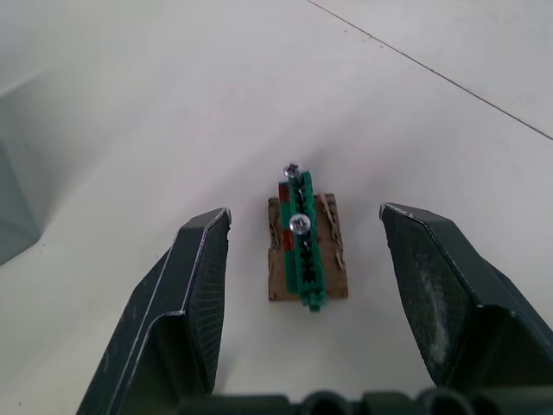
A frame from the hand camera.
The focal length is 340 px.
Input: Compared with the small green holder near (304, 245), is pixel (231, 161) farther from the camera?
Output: yes
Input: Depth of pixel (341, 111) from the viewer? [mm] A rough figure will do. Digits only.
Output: 159
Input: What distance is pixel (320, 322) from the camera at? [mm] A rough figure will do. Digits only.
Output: 114
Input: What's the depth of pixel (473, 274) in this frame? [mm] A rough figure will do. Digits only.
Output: 63
